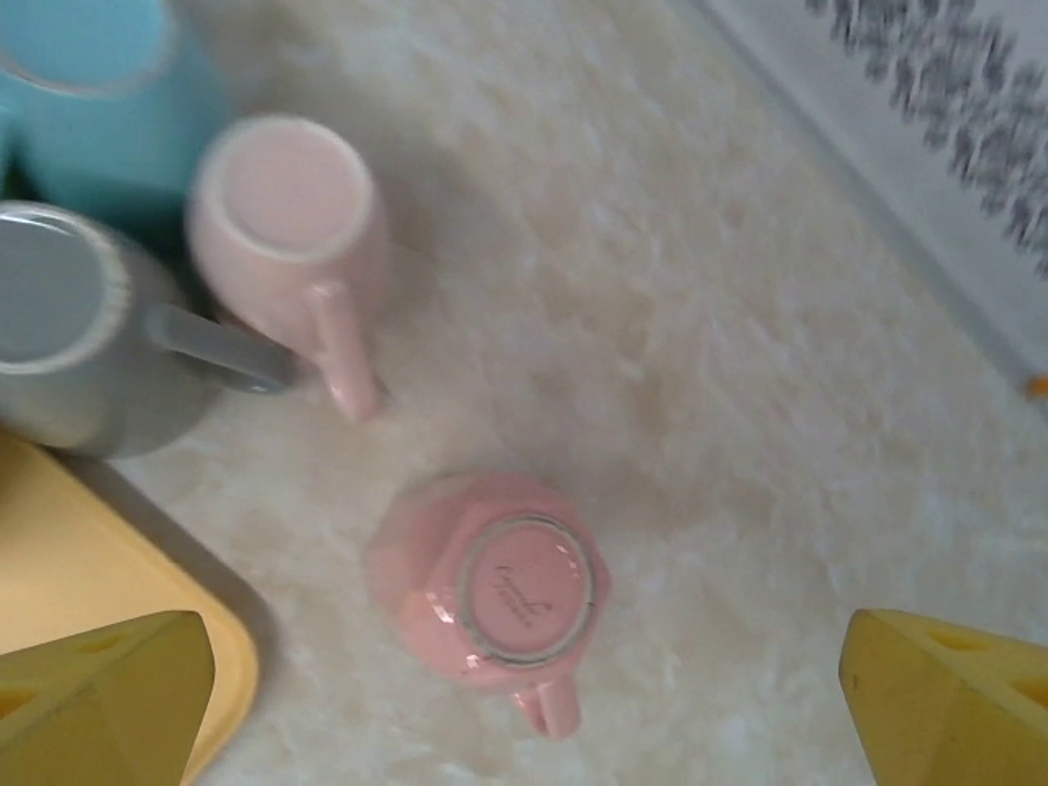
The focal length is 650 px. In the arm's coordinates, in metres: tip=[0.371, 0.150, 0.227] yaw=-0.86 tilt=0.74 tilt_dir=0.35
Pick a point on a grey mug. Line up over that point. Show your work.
Grey mug: at (107, 361)
Where the gripper would land: (414, 595)
Error right in the image ≈ -0.093 m
Error up in the image ≈ 0.068 m
Image right, in the arm's axes = (cos(yaw), sin(yaw)) = (cos(-0.86), sin(-0.86)) = (0.652, -0.758)
Image up, in the arm's axes = (-sin(yaw), cos(yaw)) = (0.758, 0.652)
Move = error right * image right + error up * image up = -0.093 * (0.652, -0.758) + 0.068 * (0.758, 0.652) = (-0.009, 0.115) m
Target = tip + move = (0.371, 0.150) + (-0.009, 0.115) = (0.362, 0.265) m
Length of the move = sqrt((-0.009)^2 + 0.115^2) = 0.115 m
Already lined up (within 0.02 m)? 0.115 >= 0.02, so no
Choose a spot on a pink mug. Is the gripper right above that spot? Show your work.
Pink mug: at (488, 577)
Where the gripper would land: (414, 595)
Error right in the image ≈ 0.024 m
Error up in the image ≈ 0.005 m
Image right, in the arm's axes = (cos(yaw), sin(yaw)) = (cos(-0.86), sin(-0.86)) = (0.652, -0.758)
Image up, in the arm's axes = (-sin(yaw), cos(yaw)) = (0.758, 0.652)
Move = error right * image right + error up * image up = 0.024 * (0.652, -0.758) + 0.005 * (0.758, 0.652) = (0.019, -0.015) m
Target = tip + move = (0.371, 0.150) + (0.019, -0.015) = (0.390, 0.135) m
Length of the move = sqrt(0.019^2 + (-0.015)^2) = 0.024 m
Lined up (within 0.02 m)? 0.024 >= 0.02, so no
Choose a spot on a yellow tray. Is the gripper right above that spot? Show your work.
Yellow tray: at (77, 572)
Where the gripper would land: (414, 595)
Error right in the image ≈ -0.119 m
Error up in the image ≈ 0.005 m
Image right, in the arm's axes = (cos(yaw), sin(yaw)) = (cos(-0.86), sin(-0.86)) = (0.652, -0.758)
Image up, in the arm's axes = (-sin(yaw), cos(yaw)) = (0.758, 0.652)
Move = error right * image right + error up * image up = -0.119 * (0.652, -0.758) + 0.005 * (0.758, 0.652) = (-0.074, 0.093) m
Target = tip + move = (0.371, 0.150) + (-0.074, 0.093) = (0.297, 0.243) m
Length of the move = sqrt((-0.074)^2 + 0.093^2) = 0.119 m
Lined up (within 0.02 m)? 0.119 >= 0.02, so no
